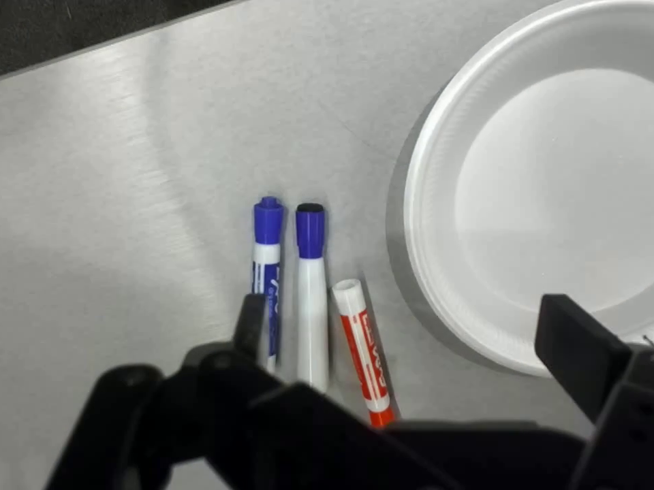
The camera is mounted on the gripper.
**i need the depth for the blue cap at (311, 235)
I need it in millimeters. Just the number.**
304

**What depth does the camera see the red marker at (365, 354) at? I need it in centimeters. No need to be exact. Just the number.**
33

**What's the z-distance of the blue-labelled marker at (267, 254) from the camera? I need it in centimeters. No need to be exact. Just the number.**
31

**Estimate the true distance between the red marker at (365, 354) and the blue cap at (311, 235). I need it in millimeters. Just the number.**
87

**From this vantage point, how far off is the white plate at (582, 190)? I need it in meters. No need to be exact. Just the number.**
0.32

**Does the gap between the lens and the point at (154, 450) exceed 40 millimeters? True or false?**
True.

